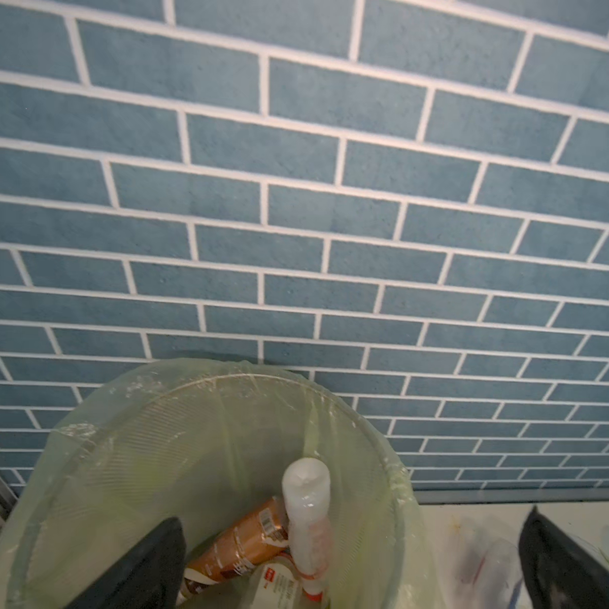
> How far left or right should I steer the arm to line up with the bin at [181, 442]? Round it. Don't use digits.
Left seventeen centimetres
